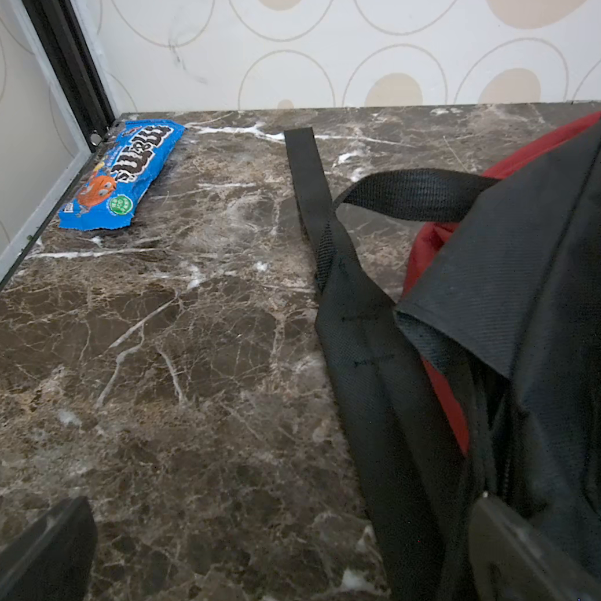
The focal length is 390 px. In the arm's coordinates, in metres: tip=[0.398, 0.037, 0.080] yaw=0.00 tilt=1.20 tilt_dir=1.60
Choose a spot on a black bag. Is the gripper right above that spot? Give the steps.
Black bag: at (550, 312)
Where the gripper would land: (294, 570)
Offset right in the image ≈ 0.097 m
Offset up in the image ≈ 0.063 m
Image right, in the arm's axes = (cos(yaw), sin(yaw)) = (cos(0.00), sin(0.00)) = (1.000, 0.000)
Image up, in the arm's axes = (-sin(yaw), cos(yaw)) = (0.000, 1.000)
Move = offset right * image right + offset up * image up = 0.097 * (1.000, 0.000) + 0.063 * (0.000, 1.000) = (0.097, 0.063) m
Target = tip + move = (0.398, 0.037) + (0.097, 0.063) = (0.495, 0.100) m
Distance to move = sqrt(0.097^2 + 0.063^2) = 0.116 m
Lined up (within 0.02 m)? 0.116 >= 0.02, so no
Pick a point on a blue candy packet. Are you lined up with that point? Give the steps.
Blue candy packet: at (103, 205)
Where the gripper would land: (294, 570)
Offset right in the image ≈ -0.132 m
Offset up in the image ≈ 0.207 m
Image right, in the arm's axes = (cos(yaw), sin(yaw)) = (cos(0.00), sin(0.00)) = (1.000, 0.000)
Image up, in the arm's axes = (-sin(yaw), cos(yaw)) = (0.000, 1.000)
Move = offset right * image right + offset up * image up = -0.132 * (1.000, 0.000) + 0.207 * (0.000, 1.000) = (-0.132, 0.207) m
Target = tip + move = (0.398, 0.037) + (-0.132, 0.207) = (0.266, 0.244) m
Distance to move = sqrt((-0.132)^2 + 0.207^2) = 0.246 m
Lined up (within 0.02 m)? 0.246 >= 0.02, so no
